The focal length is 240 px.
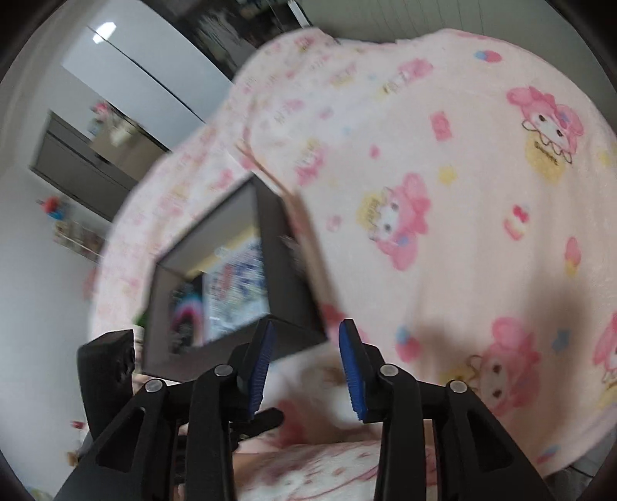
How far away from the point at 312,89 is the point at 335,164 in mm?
283

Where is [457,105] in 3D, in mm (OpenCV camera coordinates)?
(150, -157, 160)

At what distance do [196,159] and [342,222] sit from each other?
772mm

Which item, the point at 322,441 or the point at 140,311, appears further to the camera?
the point at 140,311

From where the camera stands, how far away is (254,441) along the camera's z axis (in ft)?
0.82

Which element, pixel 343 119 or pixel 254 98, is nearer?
pixel 343 119

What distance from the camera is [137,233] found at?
875 mm

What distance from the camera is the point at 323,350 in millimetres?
261

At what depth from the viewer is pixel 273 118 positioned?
52.8cm

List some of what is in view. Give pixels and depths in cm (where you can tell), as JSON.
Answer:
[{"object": "door", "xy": [96, 153]}, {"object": "pink cartoon-print bedspread", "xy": [462, 192], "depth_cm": 16.2}]

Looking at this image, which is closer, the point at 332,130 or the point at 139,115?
the point at 332,130

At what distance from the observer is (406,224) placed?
0.21 m

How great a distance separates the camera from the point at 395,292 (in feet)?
0.72

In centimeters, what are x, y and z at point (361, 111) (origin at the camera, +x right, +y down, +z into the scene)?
(8.5, -23.2, 30.4)

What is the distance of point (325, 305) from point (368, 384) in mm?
205

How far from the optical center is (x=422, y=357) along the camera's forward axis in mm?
184

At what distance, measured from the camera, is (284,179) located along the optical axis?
0.42 m

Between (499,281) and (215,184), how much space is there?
0.65 m
